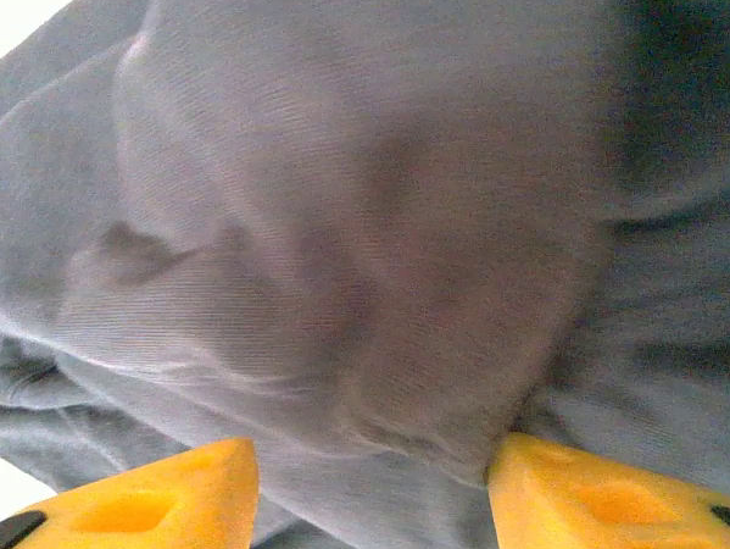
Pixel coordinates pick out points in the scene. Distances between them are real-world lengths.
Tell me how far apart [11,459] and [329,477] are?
0.577 ft

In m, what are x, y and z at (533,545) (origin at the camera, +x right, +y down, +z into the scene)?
(0.025, 0.040, 0.070)

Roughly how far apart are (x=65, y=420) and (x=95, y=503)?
15.1 cm

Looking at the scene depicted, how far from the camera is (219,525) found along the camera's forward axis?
0.236 feet

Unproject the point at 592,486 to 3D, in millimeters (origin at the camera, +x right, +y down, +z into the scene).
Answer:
(33, 31, 69)

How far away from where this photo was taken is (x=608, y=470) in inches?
2.86

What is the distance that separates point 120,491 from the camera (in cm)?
7.0

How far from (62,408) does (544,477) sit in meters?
0.186

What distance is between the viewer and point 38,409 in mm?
193

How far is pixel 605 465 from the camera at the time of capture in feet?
0.243

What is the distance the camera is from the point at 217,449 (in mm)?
83

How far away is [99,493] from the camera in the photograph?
0.068 metres

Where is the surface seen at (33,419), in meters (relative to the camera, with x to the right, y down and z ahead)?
(-0.139, 0.061, 0.197)

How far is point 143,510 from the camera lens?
2.78 inches

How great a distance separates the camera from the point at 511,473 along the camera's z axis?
8.0 centimetres
